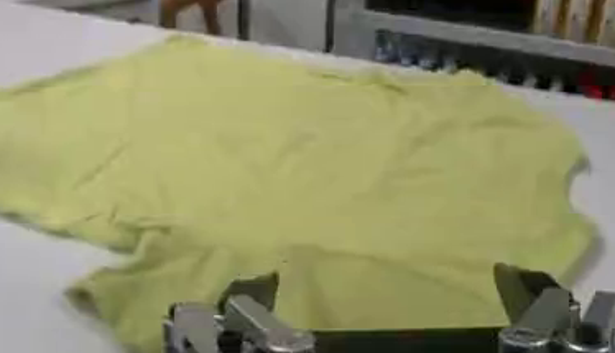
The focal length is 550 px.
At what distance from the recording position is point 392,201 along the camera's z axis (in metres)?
0.370

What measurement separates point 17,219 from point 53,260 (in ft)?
0.185

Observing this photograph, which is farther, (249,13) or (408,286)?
(249,13)

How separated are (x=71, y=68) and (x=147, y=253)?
1.269 ft

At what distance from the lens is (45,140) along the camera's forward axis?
0.445 m

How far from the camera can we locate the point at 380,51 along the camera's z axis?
163.9 cm

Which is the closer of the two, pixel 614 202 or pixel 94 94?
pixel 614 202

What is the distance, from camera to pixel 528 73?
149.1cm

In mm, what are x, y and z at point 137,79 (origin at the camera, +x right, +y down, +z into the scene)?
(-175, -101, 594)

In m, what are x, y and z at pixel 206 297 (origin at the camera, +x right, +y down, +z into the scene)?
(-0.048, 0.059, 0.275)

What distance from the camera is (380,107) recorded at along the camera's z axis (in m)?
0.547

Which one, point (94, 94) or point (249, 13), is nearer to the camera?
point (94, 94)

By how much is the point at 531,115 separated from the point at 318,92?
0.741 ft

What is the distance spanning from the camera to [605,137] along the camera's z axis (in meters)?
0.505

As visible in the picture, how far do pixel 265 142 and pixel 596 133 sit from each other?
1.062 ft

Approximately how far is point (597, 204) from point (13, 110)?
486mm

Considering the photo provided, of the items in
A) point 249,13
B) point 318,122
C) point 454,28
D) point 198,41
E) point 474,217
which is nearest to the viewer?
point 474,217

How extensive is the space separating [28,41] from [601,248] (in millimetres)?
690

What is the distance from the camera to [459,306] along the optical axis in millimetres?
272

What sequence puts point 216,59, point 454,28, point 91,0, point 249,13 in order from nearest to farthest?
point 216,59 → point 91,0 → point 454,28 → point 249,13

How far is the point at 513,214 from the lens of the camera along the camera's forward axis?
356 millimetres

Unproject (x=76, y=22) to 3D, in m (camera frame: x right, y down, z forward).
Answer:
(-0.330, -0.223, 0.828)

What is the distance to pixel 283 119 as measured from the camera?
1.666ft
